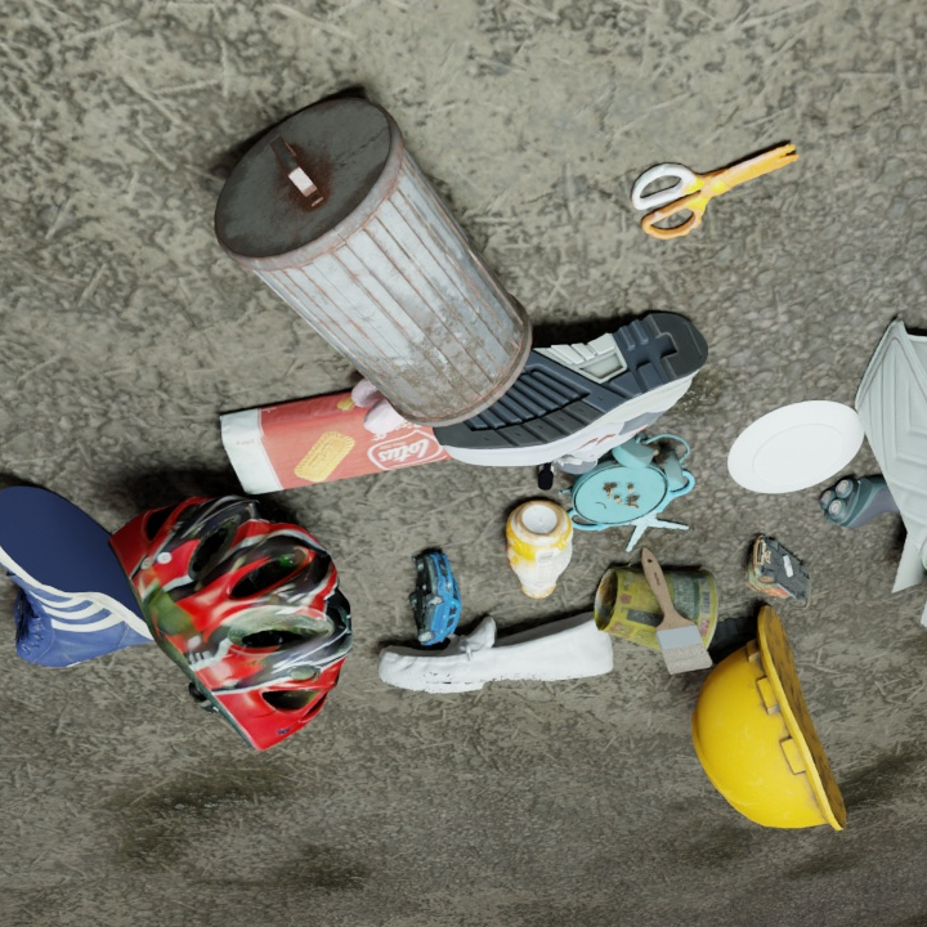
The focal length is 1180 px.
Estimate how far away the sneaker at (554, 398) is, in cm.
94.4
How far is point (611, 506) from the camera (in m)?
1.147
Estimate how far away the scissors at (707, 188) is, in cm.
85.6
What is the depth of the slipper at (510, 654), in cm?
124.7
